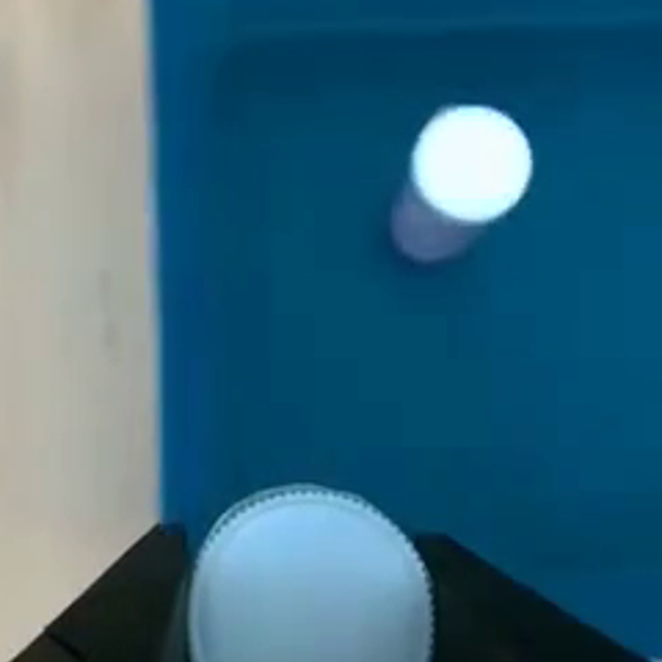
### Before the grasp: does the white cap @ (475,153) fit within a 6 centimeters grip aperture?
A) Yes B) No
A

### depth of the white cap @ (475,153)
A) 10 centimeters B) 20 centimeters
B

